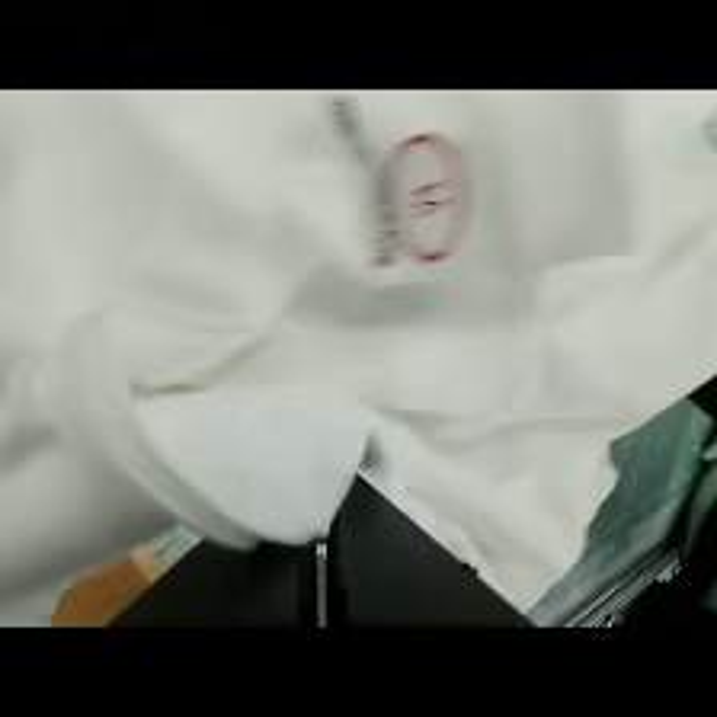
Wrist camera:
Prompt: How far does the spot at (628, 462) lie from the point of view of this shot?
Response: 54 cm from the camera.

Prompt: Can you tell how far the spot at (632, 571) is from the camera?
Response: Roughly 66 cm.

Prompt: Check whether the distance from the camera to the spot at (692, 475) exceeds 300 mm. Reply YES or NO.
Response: YES

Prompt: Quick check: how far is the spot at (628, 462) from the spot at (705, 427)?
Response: Somewhere around 16 cm.

